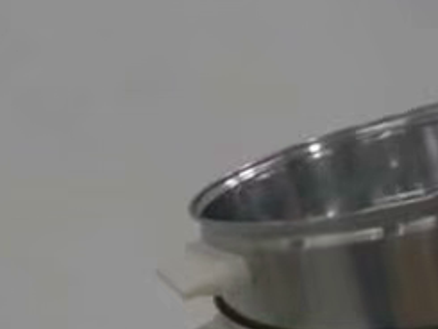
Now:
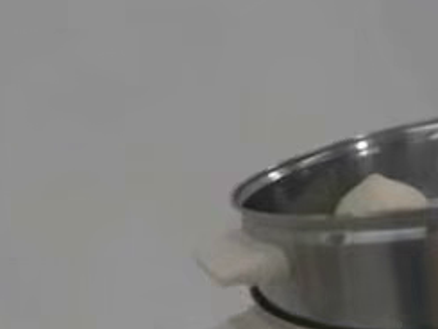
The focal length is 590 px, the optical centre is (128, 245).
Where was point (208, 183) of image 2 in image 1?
[165, 194]
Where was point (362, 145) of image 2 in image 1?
[314, 148]
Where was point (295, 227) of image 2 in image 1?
[254, 235]
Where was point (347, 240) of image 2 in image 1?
[307, 245]
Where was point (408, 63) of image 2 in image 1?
[352, 66]
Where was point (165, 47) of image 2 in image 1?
[114, 60]
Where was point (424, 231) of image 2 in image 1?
[381, 231]
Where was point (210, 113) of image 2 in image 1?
[163, 124]
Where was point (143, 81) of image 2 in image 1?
[95, 95]
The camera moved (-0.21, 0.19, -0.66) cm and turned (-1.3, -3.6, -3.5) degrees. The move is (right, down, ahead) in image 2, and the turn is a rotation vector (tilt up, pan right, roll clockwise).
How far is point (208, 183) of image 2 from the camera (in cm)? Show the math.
Match in image 1: (165, 194)
Lens distortion: small
Corrected for the turn = (165, 194) rotated by (1.3, 3.6, 3.5) degrees = (206, 184)
Disparity in x = 206 − 208 = -2 px, too small to triangulate
Depth by eye ≈ 71.6 cm
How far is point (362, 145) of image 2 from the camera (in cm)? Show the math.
Match in image 1: (314, 148)
Lens distortion: small
Corrected for the turn = (314, 148) rotated by (1.3, 3.6, 3.5) degrees = (363, 145)
Disparity in x = 363 − 362 = 1 px, too small to triangulate
Depth by eye ≈ 50.9 cm
